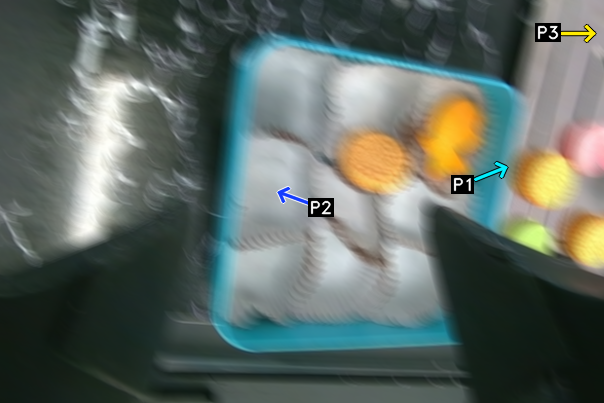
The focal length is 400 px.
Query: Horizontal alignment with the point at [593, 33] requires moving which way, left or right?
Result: right
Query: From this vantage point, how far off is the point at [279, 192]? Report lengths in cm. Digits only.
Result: 26.5
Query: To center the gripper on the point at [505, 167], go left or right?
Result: right
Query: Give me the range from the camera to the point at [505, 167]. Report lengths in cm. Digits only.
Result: 27.5
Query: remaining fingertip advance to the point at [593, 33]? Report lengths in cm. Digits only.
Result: 22.7
